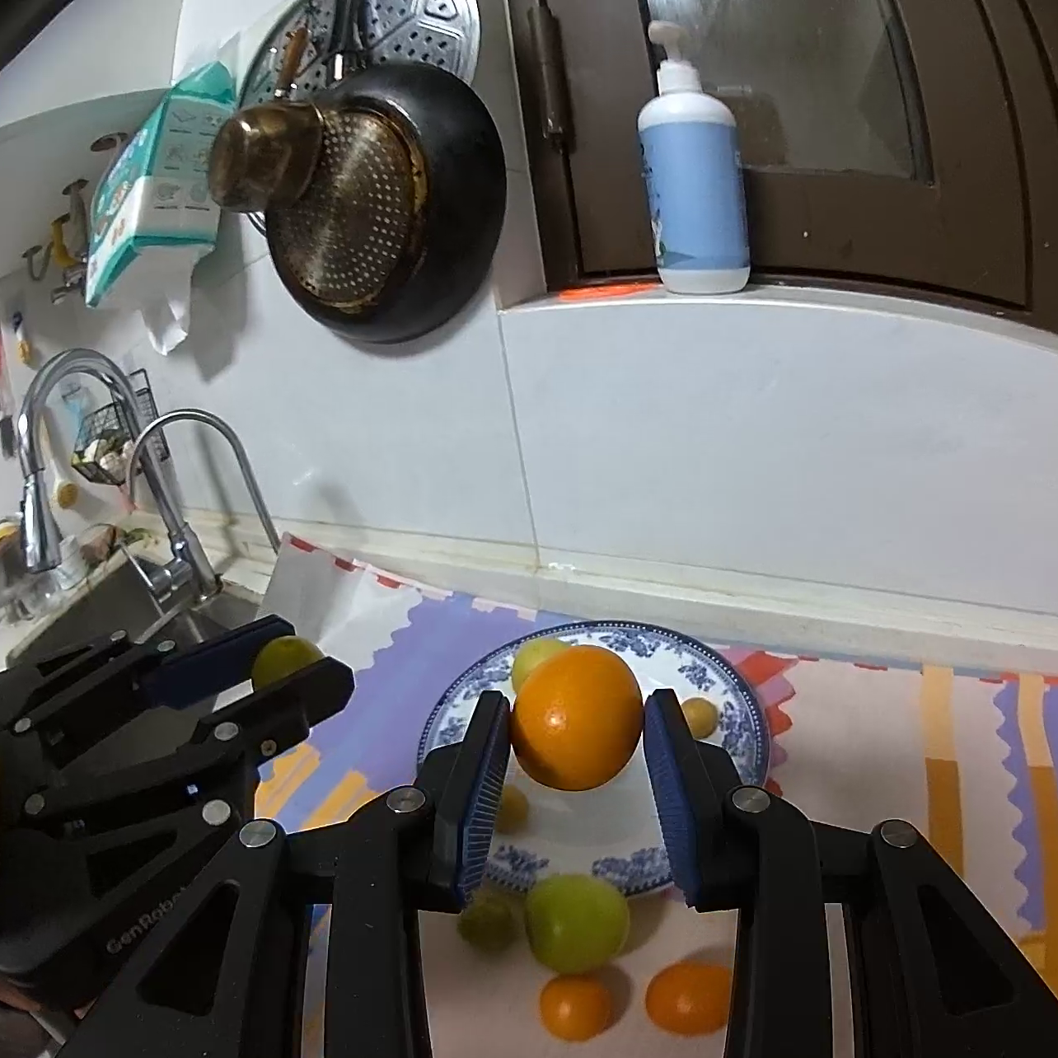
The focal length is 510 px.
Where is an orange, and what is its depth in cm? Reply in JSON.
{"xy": [576, 727], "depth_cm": 10.7}
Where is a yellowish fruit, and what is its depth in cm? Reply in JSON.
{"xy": [283, 656], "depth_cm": 14.3}
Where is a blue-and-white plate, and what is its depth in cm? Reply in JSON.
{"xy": [603, 830], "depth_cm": 25.7}
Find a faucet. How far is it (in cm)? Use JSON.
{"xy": [187, 567], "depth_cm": 52.6}
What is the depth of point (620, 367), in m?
0.301
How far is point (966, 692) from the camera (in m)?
0.278
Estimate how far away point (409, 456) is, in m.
0.411
